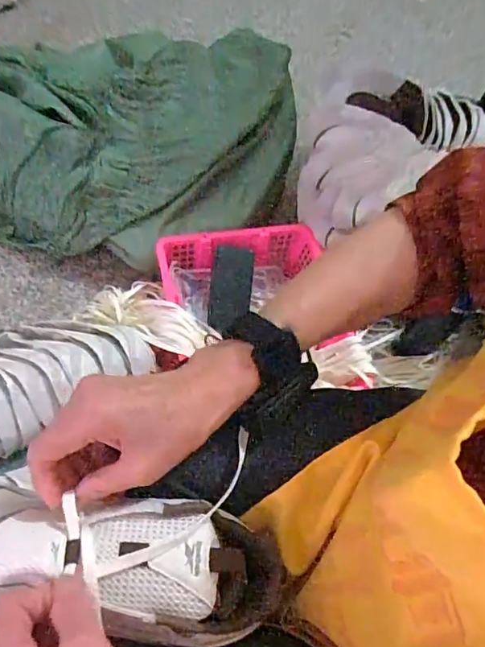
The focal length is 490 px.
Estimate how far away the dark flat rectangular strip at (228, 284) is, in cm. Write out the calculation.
Edge pixels: (233, 245), (224, 334)
Physical size ~ 17.5 cm
Size in pixels = sqrt((233 - 224)**2 + (334 - 245)**2) = 89 px
Depth = focal length * physical size / size in pixels = 490 * 17.5 / 89 = 96.3 cm
